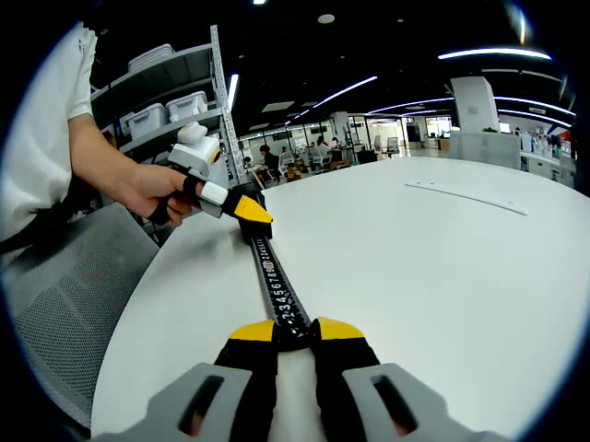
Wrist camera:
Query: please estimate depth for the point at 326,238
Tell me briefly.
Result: Around 0.245 metres.
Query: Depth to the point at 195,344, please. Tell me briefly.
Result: About 0.120 metres from the camera.
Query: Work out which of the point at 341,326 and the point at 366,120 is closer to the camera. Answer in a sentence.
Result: The point at 341,326 is in front.
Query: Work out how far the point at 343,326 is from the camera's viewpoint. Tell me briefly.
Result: Around 0.090 metres.
